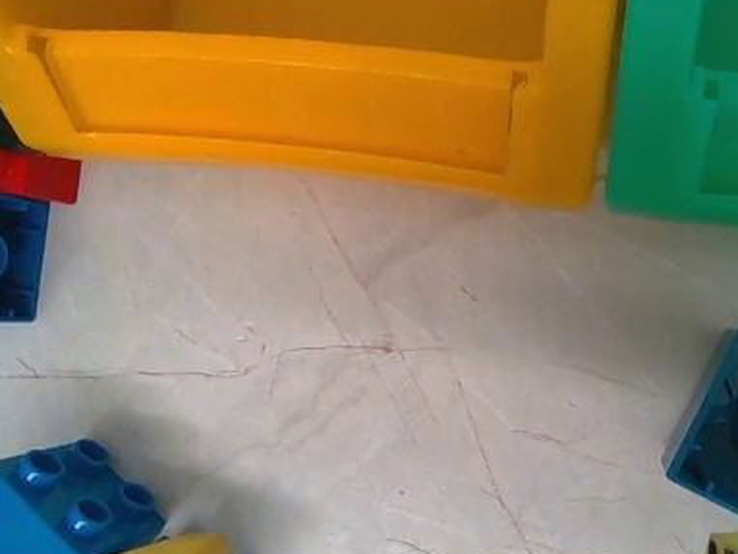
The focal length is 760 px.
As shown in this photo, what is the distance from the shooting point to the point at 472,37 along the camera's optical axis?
173 mm

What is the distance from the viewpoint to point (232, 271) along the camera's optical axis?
0.632ft

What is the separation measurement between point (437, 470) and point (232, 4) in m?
0.123

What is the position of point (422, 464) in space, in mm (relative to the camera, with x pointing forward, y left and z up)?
(175, -12, -43)

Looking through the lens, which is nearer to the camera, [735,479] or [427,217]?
[735,479]

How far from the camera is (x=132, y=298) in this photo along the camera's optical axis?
20.1cm

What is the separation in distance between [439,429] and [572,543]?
3.9 centimetres

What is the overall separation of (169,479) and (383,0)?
12.8 cm

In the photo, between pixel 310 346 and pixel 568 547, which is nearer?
pixel 568 547

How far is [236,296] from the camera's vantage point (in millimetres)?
192

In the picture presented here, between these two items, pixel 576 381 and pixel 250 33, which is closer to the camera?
pixel 576 381

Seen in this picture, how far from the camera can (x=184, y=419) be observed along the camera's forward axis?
19.4 centimetres

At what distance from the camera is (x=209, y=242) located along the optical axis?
0.195m

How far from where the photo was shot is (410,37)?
0.177m

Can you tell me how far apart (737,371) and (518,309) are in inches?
1.91

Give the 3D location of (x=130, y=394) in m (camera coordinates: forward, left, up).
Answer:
(0.200, 0.060, -0.030)

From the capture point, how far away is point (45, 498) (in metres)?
0.173
